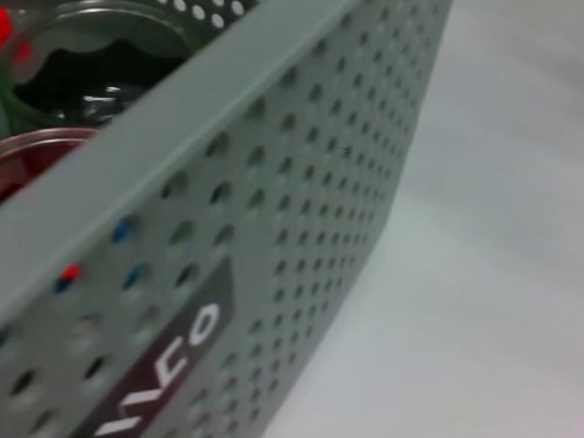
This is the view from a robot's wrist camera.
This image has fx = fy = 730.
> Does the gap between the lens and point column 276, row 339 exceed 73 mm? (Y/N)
Y
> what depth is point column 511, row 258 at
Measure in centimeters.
Approx. 28.1 cm
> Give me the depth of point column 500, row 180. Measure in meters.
Approx. 0.308 m
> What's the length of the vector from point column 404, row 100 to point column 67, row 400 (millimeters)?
Approx. 132 mm
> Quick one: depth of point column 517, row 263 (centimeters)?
Approx. 27.9 cm
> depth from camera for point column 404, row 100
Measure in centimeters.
Approx. 20.1 cm
